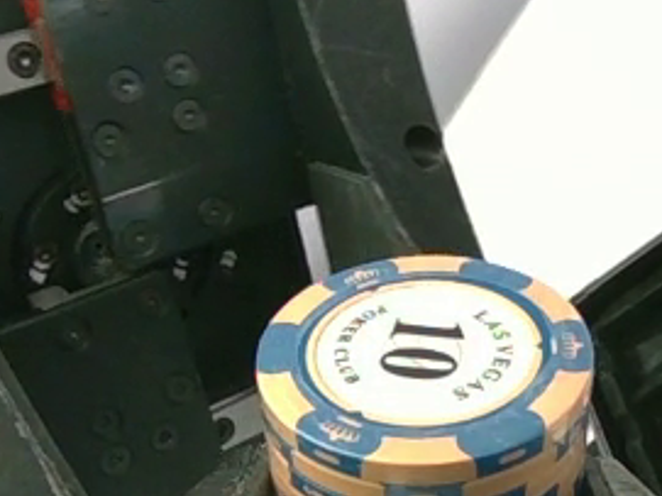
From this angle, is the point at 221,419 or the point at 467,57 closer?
the point at 221,419

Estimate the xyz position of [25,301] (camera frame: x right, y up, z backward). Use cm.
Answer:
(-5.1, -1.0, -18.7)

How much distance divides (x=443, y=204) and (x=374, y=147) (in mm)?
15

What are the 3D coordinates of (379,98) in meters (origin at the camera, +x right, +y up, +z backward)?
(0.009, 0.025, -0.187)

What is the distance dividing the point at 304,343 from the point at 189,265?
0.077 m

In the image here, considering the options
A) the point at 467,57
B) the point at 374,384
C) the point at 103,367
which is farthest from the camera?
the point at 467,57

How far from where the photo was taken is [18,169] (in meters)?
0.185

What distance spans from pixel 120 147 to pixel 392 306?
74 mm

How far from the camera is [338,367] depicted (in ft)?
0.399

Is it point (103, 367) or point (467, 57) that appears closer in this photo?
point (103, 367)

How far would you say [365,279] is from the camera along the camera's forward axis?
13.6 centimetres

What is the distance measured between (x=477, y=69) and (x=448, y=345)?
76.2 centimetres

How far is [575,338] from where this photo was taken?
0.122 m

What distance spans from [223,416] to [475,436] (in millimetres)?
101

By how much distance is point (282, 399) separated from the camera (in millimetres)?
118

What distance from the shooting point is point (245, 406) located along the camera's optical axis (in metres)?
0.208

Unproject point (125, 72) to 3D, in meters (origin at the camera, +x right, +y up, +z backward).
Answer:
(-0.034, 0.029, -0.186)

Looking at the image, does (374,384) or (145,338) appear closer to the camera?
(374,384)

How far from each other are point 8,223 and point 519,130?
598mm

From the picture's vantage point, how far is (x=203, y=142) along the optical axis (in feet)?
0.634

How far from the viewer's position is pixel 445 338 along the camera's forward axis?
12.5cm

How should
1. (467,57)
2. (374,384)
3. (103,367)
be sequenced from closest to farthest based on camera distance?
(374,384), (103,367), (467,57)

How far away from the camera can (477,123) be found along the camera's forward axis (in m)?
0.784
